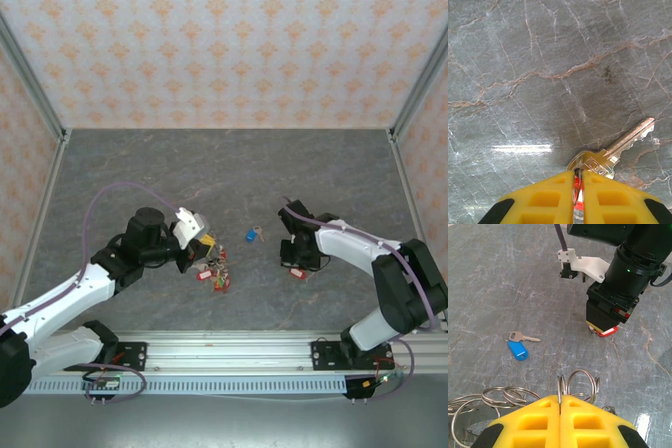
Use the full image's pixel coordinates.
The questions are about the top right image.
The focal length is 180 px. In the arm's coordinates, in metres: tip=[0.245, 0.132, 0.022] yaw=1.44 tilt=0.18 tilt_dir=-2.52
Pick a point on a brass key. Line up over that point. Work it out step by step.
Brass key: at (616, 148)
Spot straight below the gripper: (580, 170)
Offset right in the picture ≈ 0.018 m
Offset up in the picture ≈ 0.015 m
Picture right, in the arm's axes = (cos(yaw), sin(yaw)) = (cos(1.44), sin(1.44)) = (0.130, 0.991)
Picture up, in the arm's axes = (-sin(yaw), cos(yaw)) = (-0.991, 0.130)
Move = offset right × picture right + offset up × picture up = 0.018 × (0.130, 0.991) + 0.015 × (-0.991, 0.130) = (-0.013, 0.020) m
New position = tip + move = (0.245, 0.132) + (-0.013, 0.020) = (0.232, 0.152) m
Distance to move = √((-0.013)² + 0.020²) = 0.024 m
Lined up already (within 0.02 m)? 0.024 ≥ 0.02, so no
